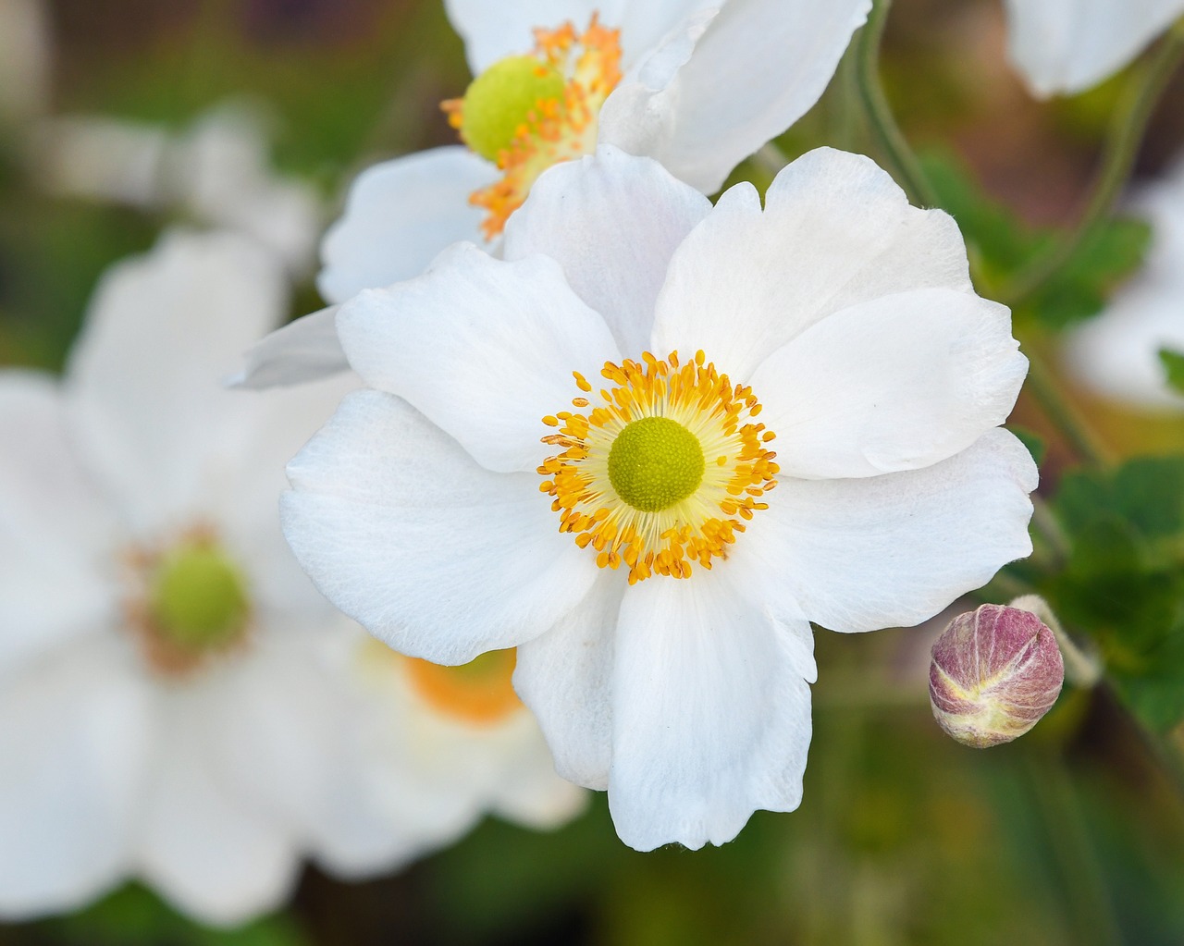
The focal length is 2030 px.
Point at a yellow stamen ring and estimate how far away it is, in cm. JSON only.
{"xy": [659, 465], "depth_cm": 19.1}
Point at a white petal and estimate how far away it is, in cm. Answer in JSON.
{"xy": [800, 260], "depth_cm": 18.9}
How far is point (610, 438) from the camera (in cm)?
19.7
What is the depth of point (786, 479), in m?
0.196
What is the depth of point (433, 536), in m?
0.194
